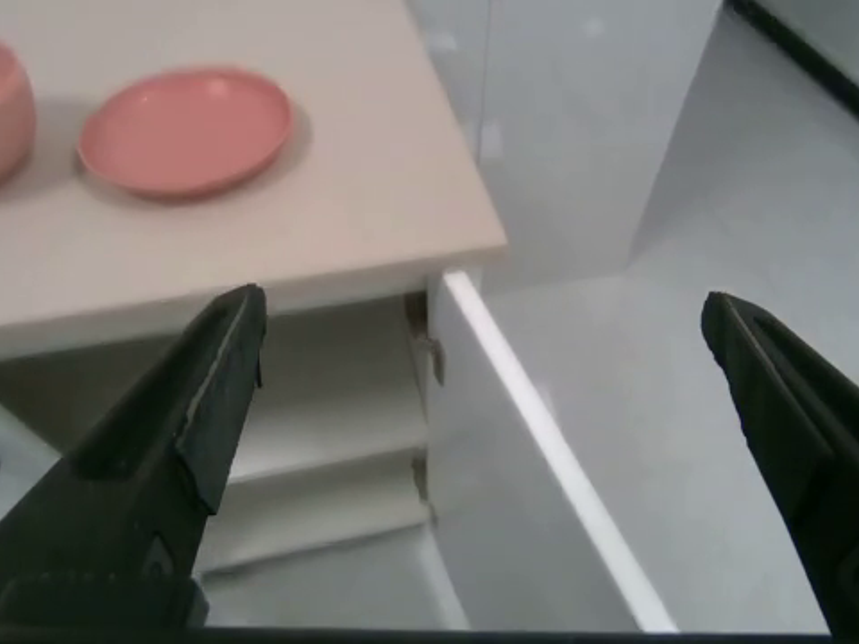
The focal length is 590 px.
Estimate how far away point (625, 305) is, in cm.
136.2
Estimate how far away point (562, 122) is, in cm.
111.3
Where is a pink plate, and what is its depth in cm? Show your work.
Pixel: (187, 133)
Edge pixels: (83, 132), (289, 132)
Size in the image = 289 - 83 = 206 px
Real size: about 16.6 cm
Distance from the camera = focal length * real size / size in the image = 590 * 16.6 / 206 = 47.5 cm
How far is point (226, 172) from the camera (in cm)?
46.6
